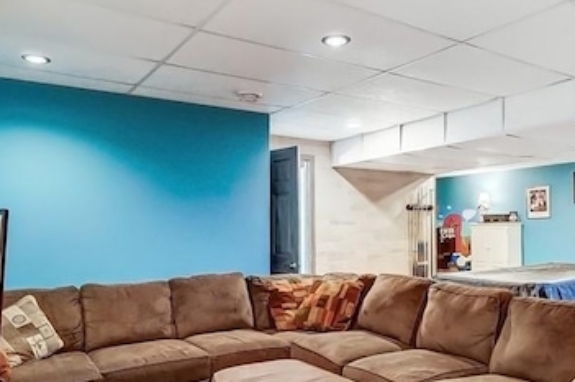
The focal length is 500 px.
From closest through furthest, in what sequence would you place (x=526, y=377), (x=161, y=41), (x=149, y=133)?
(x=526, y=377)
(x=161, y=41)
(x=149, y=133)

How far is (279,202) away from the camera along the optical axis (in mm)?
5183

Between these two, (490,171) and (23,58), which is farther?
(490,171)

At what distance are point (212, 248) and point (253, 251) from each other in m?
0.41

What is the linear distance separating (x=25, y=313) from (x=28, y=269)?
78cm

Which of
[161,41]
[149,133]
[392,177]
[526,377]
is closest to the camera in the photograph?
[526,377]

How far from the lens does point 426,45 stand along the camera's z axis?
288cm

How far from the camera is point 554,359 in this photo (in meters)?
2.17

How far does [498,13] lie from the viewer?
242cm

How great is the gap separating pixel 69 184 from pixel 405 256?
4.65 meters

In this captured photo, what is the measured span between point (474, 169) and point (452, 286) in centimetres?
439

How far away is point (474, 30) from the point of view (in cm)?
264

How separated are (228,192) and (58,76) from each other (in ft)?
5.25

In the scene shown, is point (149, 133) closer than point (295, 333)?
No

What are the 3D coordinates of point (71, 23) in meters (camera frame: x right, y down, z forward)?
(-1.10, -0.85, 2.81)

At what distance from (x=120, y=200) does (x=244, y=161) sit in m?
1.16

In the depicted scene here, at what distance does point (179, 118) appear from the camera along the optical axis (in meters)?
4.50

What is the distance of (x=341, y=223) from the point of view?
21.4ft

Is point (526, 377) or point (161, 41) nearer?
point (526, 377)

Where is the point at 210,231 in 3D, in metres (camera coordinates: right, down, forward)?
(-0.67, 0.38, 4.57)

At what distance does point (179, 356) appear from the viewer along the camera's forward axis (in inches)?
122

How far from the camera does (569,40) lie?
2730mm

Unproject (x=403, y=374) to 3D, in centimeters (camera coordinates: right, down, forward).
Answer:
(61, 96, 249)
